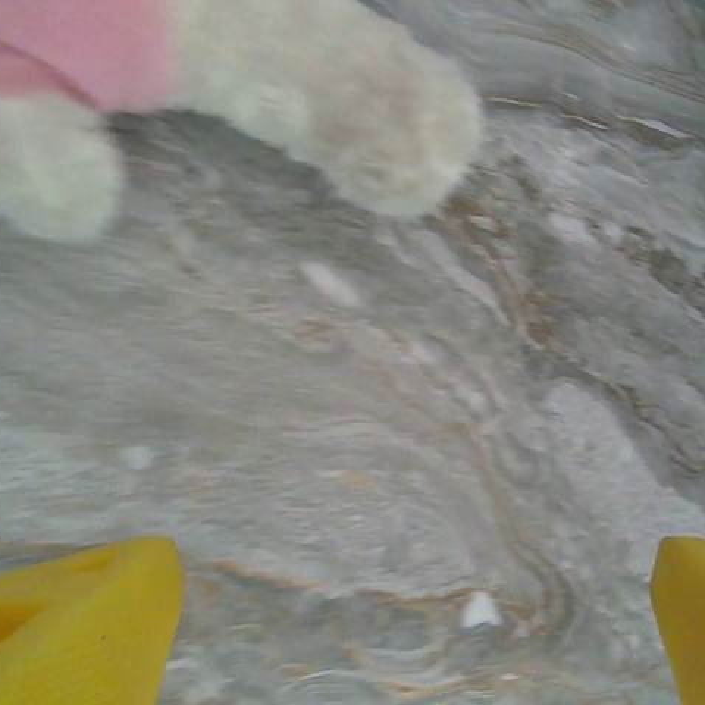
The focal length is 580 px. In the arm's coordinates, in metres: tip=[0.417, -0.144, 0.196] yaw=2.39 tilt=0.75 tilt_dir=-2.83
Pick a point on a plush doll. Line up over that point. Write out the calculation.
Plush doll: at (357, 105)
Spot straight below the gripper: (253, 505)
Gap right in the image ≈ 0.016 m
Gap up in the image ≈ 0.144 m
Image right, in the arm's axes = (cos(yaw), sin(yaw)) = (cos(2.39), sin(2.39)) = (-0.731, 0.683)
Image up, in the arm's axes = (-sin(yaw), cos(yaw)) = (-0.683, -0.731)
Move = gap right × image right + gap up × image up = 0.016 × (-0.731, 0.683) + 0.144 × (-0.683, -0.731) = (-0.110, -0.094) m
Goal = tip + move = (0.417, -0.144) + (-0.110, -0.094) = (0.307, -0.238) m
Distance to move = √((-0.110)² + (-0.094)²) = 0.145 m
Lined up before moving (within 0.02 m)? 0.145 ≥ 0.02, so no
